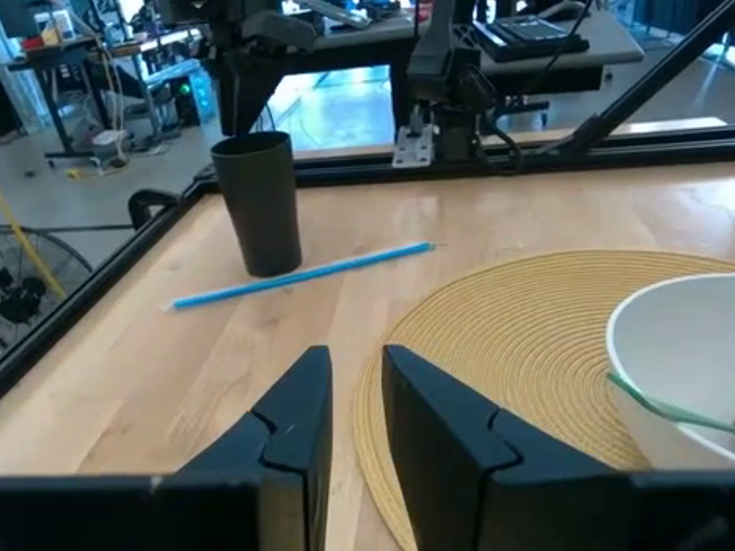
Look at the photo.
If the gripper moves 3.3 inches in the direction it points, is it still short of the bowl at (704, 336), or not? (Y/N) Y.
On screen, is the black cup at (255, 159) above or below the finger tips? Above.
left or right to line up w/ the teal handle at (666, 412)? Right.
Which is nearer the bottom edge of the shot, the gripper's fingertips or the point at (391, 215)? The gripper's fingertips.
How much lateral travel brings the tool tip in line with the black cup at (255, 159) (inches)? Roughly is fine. 2 inches left.
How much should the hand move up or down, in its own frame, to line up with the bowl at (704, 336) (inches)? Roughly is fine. 3 inches down.
